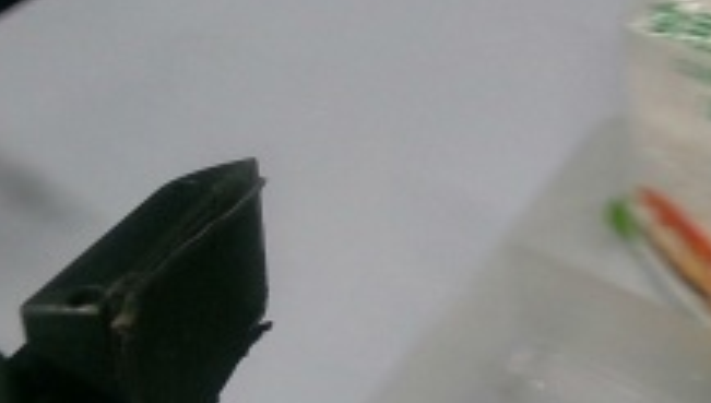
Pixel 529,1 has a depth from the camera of 44cm.
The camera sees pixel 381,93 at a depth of 42cm.
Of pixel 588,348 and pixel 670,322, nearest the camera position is pixel 670,322.
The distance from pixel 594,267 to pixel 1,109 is 43cm.
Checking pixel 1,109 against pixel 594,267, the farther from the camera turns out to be pixel 1,109.
